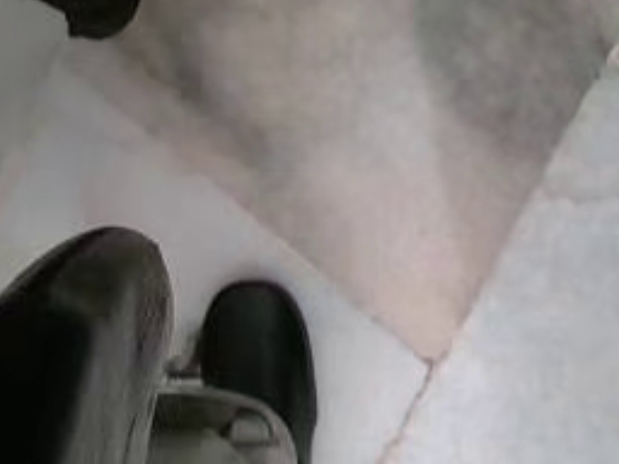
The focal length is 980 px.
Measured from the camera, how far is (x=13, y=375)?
6.7cm

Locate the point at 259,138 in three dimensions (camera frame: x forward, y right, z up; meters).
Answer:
(0.642, -0.033, 0.061)

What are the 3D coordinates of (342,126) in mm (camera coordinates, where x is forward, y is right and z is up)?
(642, 21, 69)

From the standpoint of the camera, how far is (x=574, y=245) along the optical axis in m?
0.645

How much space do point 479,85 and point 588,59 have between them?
0.073m

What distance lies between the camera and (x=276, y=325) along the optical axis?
626 mm

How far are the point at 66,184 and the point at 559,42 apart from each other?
33.9 cm

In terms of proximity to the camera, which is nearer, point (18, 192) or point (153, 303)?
point (153, 303)

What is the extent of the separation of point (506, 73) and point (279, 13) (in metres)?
0.154

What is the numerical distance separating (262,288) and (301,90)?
0.132 meters

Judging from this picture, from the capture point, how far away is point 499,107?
2.110ft

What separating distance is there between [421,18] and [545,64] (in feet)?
0.282

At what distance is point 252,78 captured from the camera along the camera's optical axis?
2.105ft

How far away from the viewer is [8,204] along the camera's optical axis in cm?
64.4

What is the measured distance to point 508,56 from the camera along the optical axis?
25.33 inches

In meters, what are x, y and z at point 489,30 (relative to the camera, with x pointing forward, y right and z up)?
(0.643, 0.118, 0.132)

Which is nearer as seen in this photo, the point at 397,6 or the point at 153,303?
the point at 153,303

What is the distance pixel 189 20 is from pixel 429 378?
0.283 m

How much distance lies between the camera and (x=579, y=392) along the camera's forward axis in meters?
0.648

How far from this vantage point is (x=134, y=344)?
0.084 meters
